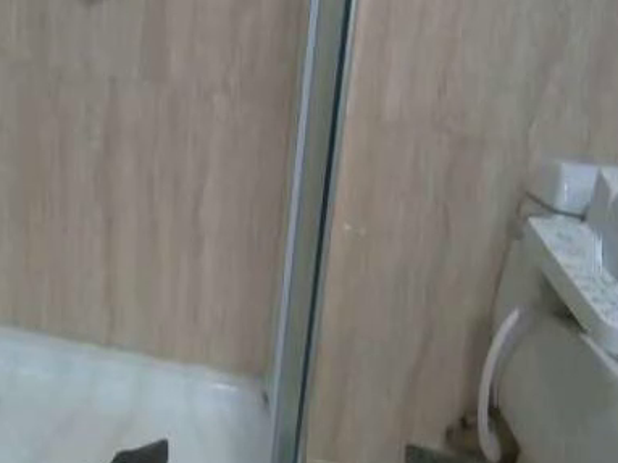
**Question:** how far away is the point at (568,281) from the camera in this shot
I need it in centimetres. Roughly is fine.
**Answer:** 74 centimetres.

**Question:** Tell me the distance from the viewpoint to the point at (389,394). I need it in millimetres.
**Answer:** 1191 millimetres.

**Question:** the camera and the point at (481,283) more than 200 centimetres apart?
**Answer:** Nope.

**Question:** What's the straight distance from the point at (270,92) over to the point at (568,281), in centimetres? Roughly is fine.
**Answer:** 61 centimetres.

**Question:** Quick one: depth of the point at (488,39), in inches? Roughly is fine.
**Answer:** 43 inches.

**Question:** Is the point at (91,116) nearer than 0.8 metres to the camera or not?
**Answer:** Nope.

